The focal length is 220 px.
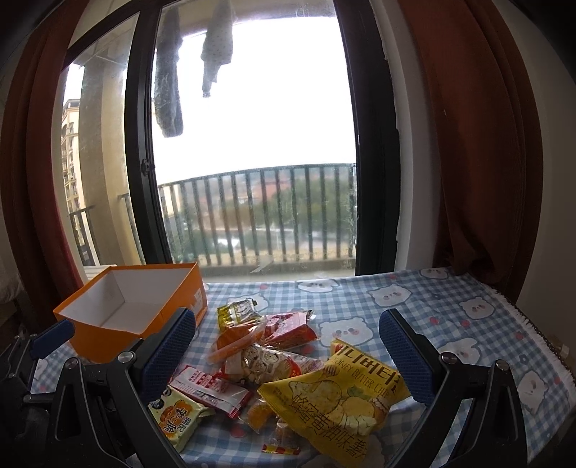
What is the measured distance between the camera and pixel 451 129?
14.80 inches

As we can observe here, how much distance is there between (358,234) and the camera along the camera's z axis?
0.715m

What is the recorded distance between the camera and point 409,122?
465 millimetres

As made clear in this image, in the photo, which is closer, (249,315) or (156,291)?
(249,315)

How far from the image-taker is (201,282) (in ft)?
1.501

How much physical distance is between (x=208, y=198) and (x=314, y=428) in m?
0.726

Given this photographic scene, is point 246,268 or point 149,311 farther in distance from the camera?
point 246,268

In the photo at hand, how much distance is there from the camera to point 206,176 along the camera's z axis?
2.294 ft

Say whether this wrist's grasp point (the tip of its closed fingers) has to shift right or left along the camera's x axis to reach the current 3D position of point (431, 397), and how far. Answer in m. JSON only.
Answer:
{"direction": "right", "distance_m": 0.050}

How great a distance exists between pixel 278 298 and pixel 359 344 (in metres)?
0.227

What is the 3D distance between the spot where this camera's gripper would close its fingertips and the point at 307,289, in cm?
42.0

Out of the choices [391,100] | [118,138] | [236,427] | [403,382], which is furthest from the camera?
[118,138]

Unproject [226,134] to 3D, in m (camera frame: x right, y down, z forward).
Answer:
(-0.196, -0.370, 0.643)

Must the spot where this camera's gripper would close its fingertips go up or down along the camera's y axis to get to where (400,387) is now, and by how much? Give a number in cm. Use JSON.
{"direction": "down", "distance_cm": 12.1}

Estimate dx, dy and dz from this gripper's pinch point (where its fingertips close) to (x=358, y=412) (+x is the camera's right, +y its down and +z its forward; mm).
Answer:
(71, 130, 40)

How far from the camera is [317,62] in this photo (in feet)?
1.764

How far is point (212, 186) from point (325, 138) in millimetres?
409

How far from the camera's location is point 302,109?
23.98 inches

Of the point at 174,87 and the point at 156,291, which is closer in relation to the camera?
the point at 156,291

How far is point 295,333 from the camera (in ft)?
1.174

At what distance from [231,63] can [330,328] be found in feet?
2.736

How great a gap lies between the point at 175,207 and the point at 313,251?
1.746 ft

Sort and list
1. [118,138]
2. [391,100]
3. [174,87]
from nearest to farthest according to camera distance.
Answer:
[391,100]
[174,87]
[118,138]

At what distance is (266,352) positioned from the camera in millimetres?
296

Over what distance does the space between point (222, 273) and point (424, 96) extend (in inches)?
36.17

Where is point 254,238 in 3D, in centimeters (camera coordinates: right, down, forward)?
(-11.5, -3.0, 78.1)

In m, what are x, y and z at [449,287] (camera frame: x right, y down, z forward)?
(0.426, 0.105, 0.458)
